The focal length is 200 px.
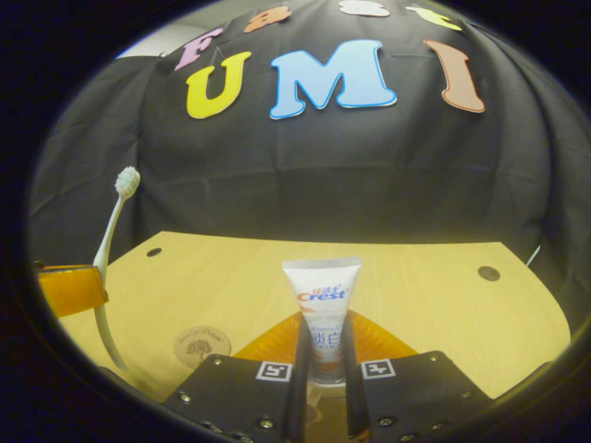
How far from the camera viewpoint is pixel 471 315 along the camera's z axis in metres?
0.16

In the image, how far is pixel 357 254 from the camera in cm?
37.7

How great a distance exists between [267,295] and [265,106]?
0.55 metres

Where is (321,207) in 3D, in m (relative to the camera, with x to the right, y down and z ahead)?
(0.068, -0.042, 0.517)

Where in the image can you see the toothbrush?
(111,234)

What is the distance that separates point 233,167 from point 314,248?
0.38 m

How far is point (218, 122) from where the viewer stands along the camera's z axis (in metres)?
0.55

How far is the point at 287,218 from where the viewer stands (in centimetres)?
56.1

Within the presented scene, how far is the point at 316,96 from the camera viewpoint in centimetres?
42.6

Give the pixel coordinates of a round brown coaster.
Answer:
(202, 346)

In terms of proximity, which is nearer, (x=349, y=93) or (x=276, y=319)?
(x=276, y=319)

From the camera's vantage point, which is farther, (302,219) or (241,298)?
(302,219)

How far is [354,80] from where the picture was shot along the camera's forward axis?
0.37 meters

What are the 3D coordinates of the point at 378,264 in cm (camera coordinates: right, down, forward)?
(15.0, 8.9, 33.2)

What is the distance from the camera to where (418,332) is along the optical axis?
0.555 feet

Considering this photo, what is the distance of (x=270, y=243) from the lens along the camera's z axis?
1.538 ft

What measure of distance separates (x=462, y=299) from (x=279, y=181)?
1.697 feet

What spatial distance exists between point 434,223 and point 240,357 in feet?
1.75

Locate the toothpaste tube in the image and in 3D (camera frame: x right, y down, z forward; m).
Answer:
(323,295), at (0.015, 0.049, 0.108)

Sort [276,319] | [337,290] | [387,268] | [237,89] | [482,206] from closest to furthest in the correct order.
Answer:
[337,290] < [276,319] < [387,268] < [482,206] < [237,89]
